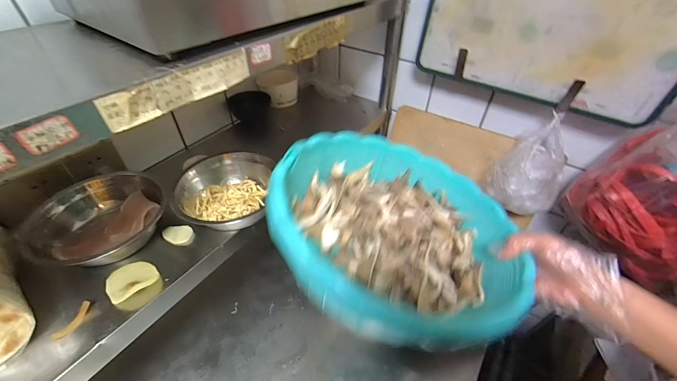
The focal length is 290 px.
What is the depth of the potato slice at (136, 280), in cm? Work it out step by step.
Opposite edges: (106, 294), (154, 265)
Physical size ≈ 8.4 cm
Size in the image = sqrt((154 - 106)^2 + (294 - 265)^2) = 56 px
Depth = focal length * physical size / size in the image = 290 * 8.4 / 56 = 43.5 cm
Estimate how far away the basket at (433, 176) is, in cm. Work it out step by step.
Opposite edges: (274, 169), (521, 323)
Physical size ≈ 37.4 cm
Size in the image = sqrt((521 - 274)^2 + (323 - 169)^2) = 291 px
Depth = focal length * physical size / size in the image = 290 * 37.4 / 291 = 37.3 cm
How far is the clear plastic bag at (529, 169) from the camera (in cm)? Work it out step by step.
Opposite edges: (486, 191), (563, 113)
Physical size ≈ 25.5 cm
Size in the image = sqrt((563 - 486)^2 + (191 - 113)^2) = 110 px
Depth = focal length * physical size / size in the image = 290 * 25.5 / 110 = 67.2 cm
